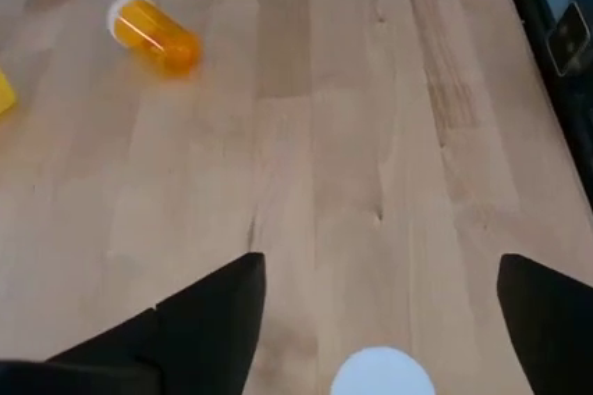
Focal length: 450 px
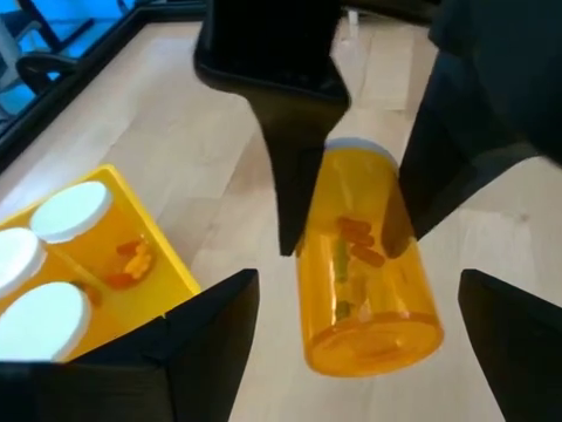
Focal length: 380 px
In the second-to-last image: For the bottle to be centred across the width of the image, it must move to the right.
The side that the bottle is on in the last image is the right.
